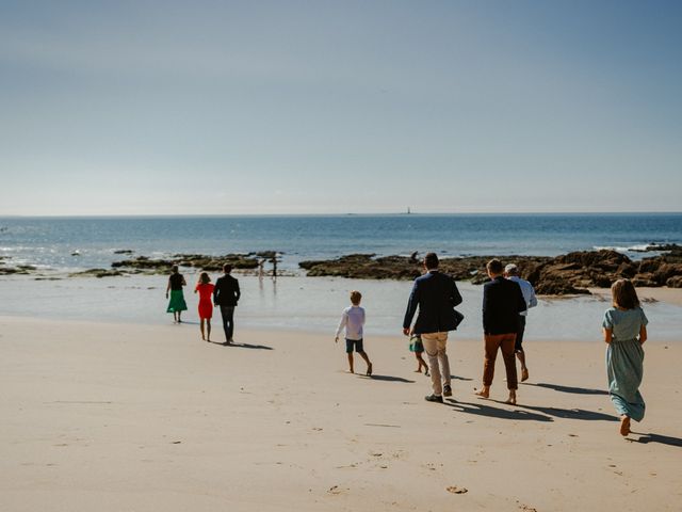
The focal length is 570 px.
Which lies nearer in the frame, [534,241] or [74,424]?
[74,424]

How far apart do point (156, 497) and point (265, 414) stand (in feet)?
8.07

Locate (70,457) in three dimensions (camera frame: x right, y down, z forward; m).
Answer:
(-2.27, 1.69, 4.74)

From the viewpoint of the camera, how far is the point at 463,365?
10352mm

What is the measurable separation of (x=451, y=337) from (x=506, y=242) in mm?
65647

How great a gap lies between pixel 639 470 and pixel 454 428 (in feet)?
5.93

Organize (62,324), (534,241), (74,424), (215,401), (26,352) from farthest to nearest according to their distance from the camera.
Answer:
(534,241), (62,324), (26,352), (215,401), (74,424)

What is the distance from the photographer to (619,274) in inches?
1139

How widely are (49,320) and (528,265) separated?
80.7 feet

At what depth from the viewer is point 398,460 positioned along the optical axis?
495 centimetres

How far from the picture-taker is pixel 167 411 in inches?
251

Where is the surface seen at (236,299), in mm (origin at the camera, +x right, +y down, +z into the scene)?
(-2389, 982, 12867)

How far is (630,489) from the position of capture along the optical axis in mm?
4398

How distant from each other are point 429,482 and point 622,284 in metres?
3.04

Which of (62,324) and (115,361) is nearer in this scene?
(115,361)

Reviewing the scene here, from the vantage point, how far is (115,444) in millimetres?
5117

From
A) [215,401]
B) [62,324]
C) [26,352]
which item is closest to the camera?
[215,401]

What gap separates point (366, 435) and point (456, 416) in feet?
4.58

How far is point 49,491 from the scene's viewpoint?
13.4 feet

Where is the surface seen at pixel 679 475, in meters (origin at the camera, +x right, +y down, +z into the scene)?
(2.81, 1.82, 4.70)

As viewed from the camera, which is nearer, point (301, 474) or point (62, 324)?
point (301, 474)

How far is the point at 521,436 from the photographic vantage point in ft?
18.9

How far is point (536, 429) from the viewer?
6086mm
